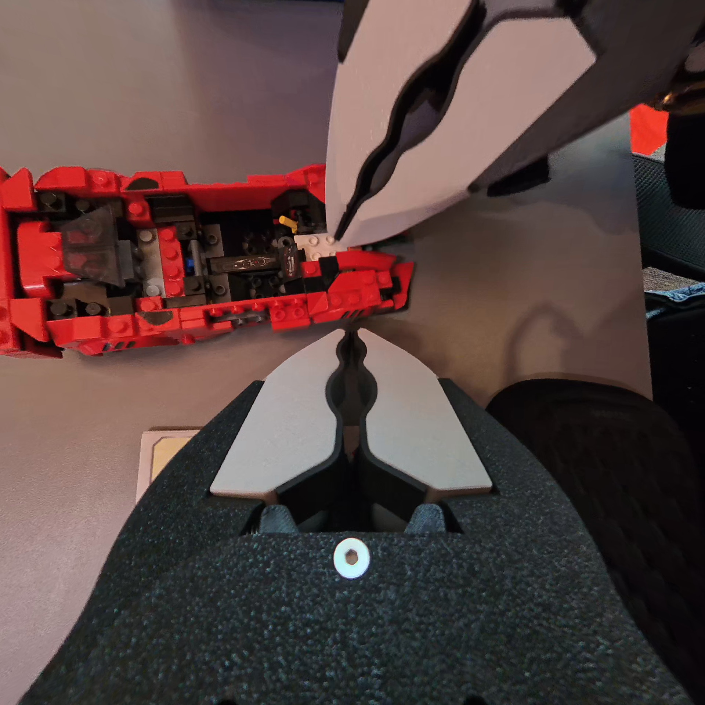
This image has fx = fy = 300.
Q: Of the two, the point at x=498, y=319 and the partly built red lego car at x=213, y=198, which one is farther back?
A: That's the point at x=498, y=319.
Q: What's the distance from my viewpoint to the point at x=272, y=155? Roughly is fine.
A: Approximately 0.16 m.
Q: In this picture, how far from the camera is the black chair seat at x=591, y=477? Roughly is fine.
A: It's about 0.14 m away.
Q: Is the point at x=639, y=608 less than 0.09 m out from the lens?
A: No
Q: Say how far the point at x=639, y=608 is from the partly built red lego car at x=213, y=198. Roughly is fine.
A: Around 0.27 m, point to point.
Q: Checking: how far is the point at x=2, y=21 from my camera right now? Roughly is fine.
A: Somewhere near 0.14 m.
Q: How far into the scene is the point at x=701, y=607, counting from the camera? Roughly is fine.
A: 0.14 m or so.
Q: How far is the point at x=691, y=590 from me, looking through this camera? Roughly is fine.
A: Maybe 0.14 m.
